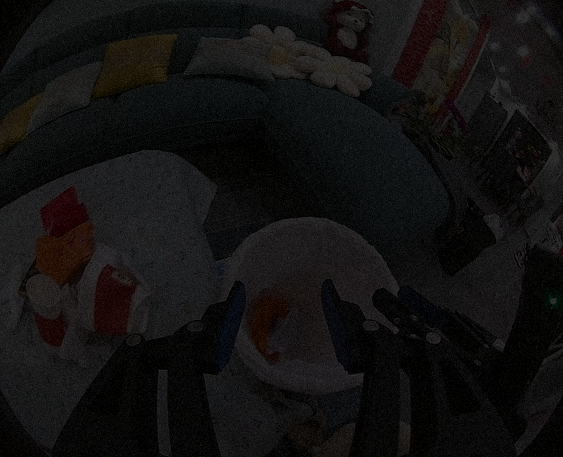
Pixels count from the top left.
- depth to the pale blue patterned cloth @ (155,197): 32 cm
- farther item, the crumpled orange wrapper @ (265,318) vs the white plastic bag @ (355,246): the crumpled orange wrapper
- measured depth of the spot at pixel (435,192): 66 cm
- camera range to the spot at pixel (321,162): 62 cm
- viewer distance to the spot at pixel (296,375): 19 cm
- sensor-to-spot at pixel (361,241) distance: 33 cm
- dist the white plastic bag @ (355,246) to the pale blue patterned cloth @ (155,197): 34 cm
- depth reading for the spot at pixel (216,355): 7 cm
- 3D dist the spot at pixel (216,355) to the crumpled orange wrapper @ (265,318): 39 cm
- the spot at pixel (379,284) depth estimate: 31 cm
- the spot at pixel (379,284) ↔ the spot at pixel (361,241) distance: 8 cm
